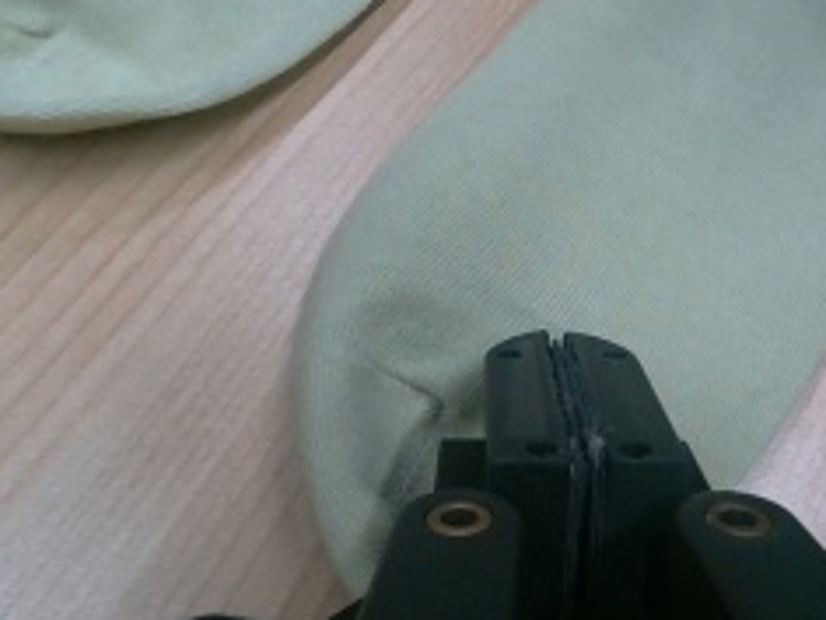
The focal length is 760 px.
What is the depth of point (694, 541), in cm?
6.8
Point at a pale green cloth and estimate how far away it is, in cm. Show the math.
Position in the image: (645, 190)
Edge pixels: (445, 107), (814, 368)
Span in the image = √((814 − 445)² + (368 − 107)²) = 452 px
Physical span ≈ 7.7 cm
Depth = focal length × physical span / span in the image = 760 × 7.7 / 452 = 12.9 cm
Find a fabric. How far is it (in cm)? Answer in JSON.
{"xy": [43, 43], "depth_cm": 13.4}
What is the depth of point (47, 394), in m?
0.110
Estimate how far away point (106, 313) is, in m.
0.116
